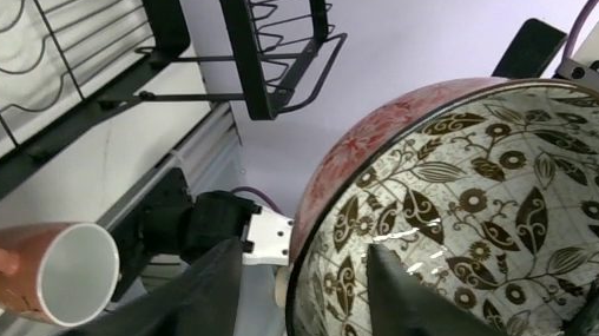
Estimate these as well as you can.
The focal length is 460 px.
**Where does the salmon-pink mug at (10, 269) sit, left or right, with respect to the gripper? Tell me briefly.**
Left, judging by the image.

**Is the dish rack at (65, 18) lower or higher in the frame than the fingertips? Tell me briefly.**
The dish rack at (65, 18) is higher in the frame.

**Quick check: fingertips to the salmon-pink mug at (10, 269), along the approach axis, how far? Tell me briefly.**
8.3 centimetres along the approach axis.

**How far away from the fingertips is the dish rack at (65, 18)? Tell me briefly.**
Around 42.0 centimetres, I'd say.

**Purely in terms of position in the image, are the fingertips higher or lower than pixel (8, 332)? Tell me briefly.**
In the image, the fingertips appear higher than pixel (8, 332).

